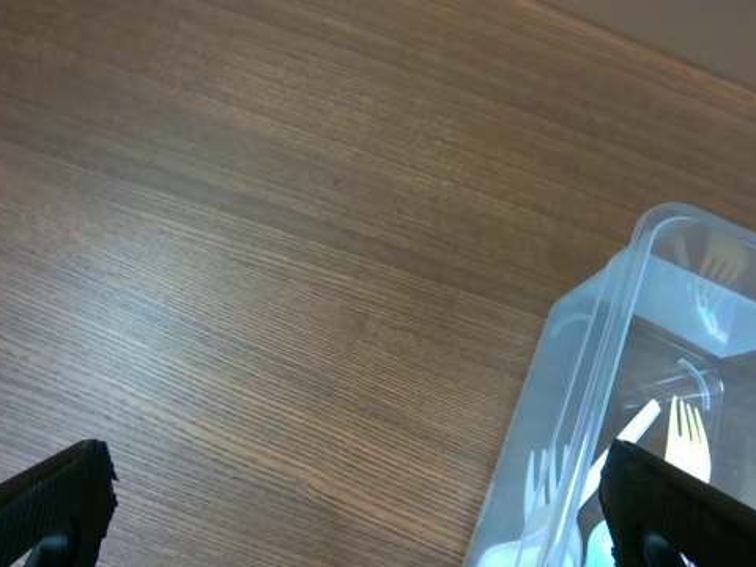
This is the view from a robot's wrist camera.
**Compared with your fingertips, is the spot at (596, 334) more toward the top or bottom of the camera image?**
top

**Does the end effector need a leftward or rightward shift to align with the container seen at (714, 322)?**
right

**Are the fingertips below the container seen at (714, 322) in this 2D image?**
yes

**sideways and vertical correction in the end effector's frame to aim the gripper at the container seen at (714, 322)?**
right by 190 millimeters, down by 65 millimeters

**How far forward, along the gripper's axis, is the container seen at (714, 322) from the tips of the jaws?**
approximately 165 millimeters

